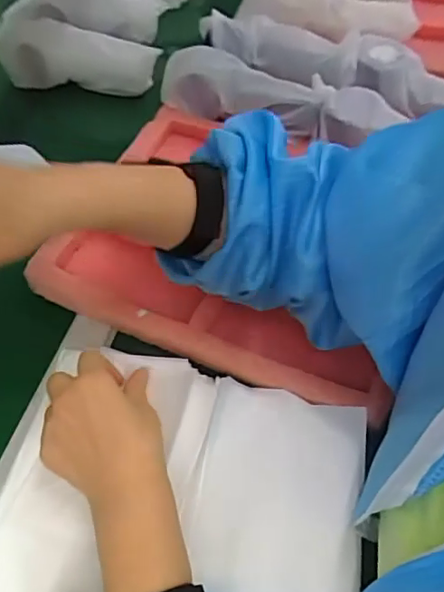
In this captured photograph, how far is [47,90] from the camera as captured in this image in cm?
70.6

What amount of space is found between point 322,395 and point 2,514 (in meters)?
0.254

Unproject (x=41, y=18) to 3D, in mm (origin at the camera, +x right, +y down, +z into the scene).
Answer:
(-215, -318, 685)

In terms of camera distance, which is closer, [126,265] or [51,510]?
[51,510]

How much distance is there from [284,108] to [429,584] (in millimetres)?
470

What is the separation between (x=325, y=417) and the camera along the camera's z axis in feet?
1.322

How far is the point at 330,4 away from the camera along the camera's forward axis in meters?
0.721

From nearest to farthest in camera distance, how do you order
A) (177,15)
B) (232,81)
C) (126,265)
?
(126,265) → (232,81) → (177,15)

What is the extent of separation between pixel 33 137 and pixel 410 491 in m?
0.656

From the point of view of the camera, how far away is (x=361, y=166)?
0.372m

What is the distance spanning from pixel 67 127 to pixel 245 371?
0.469 metres

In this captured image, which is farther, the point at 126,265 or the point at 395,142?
the point at 126,265

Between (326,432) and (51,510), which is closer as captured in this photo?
(51,510)

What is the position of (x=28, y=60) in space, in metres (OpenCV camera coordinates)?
(-0.230, -0.271, 0.678)

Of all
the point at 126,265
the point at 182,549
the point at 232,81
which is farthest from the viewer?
the point at 232,81

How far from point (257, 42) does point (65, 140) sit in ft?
0.906

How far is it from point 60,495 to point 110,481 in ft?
0.267

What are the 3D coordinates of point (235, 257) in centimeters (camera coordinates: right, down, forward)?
(0.9, -2.5, 40.1)

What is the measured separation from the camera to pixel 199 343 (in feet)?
1.440

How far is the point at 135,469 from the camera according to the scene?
314mm

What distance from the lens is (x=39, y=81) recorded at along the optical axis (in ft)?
2.283

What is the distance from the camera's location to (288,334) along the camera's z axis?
467mm

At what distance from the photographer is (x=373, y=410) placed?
1.338 feet
